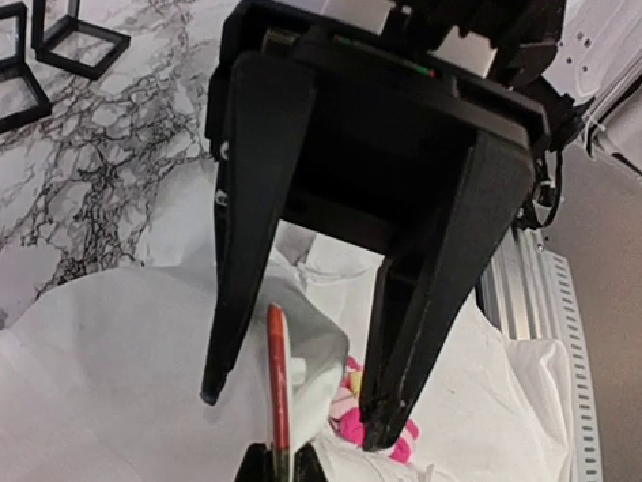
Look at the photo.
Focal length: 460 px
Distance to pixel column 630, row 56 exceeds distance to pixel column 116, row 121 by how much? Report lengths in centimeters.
27.0 cm
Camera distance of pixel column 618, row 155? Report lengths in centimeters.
76.1 cm
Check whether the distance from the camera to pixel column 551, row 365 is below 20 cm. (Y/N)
N
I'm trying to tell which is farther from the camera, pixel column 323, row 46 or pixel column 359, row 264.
pixel column 359, row 264
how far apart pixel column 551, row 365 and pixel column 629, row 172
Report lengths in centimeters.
60.5 cm
